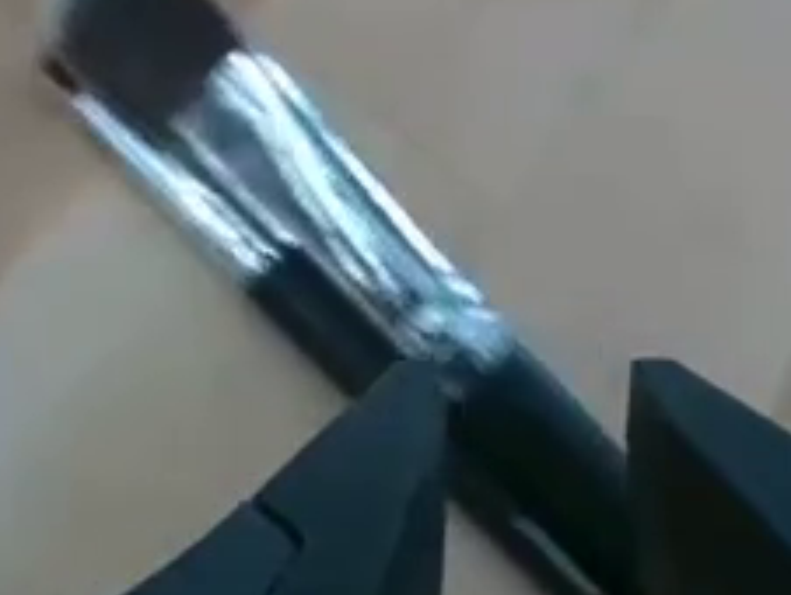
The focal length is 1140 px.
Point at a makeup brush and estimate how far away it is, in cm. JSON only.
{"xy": [197, 106], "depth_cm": 14.1}
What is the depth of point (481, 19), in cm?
16.3
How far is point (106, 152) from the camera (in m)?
0.140
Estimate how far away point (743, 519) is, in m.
0.076
